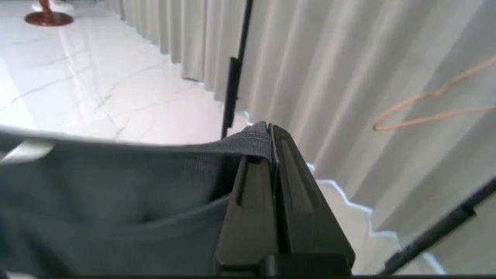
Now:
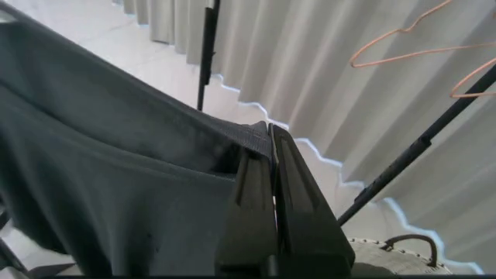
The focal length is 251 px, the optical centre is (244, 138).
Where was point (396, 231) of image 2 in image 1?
out of view
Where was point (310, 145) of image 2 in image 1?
[336, 187]
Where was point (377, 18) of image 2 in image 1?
[407, 63]
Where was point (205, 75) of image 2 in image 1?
[228, 119]
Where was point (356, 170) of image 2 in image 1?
[388, 219]
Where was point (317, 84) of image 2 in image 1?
[344, 125]
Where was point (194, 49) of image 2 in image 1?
[221, 88]
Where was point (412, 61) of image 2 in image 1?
[449, 106]
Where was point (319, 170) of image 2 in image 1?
[346, 215]
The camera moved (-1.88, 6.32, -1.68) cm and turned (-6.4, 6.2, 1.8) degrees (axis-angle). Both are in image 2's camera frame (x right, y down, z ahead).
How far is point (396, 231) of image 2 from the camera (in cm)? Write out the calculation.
In image 1: out of view, so can't triangulate
Depth ≈ 125.9 cm
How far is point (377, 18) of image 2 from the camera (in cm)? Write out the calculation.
In image 1: (407, 63)
Lens distortion: small
Corrected for the turn = (407, 63) rotated by (6.4, -6.2, -1.8) degrees = (374, 32)
Disparity in y = 32 − 18 = 14 px
Pixels from centre = 32 − 138 = -106 px
Depth = (focal length × move down − pixels from centre × move ahead) ÷ disparity = (251 × 6.32 − (-106) × (-1.68)) ÷ 14 = (1586.32 − 178.08) ÷ 14 = 1408.24 ÷ 14 = 100.6 cm
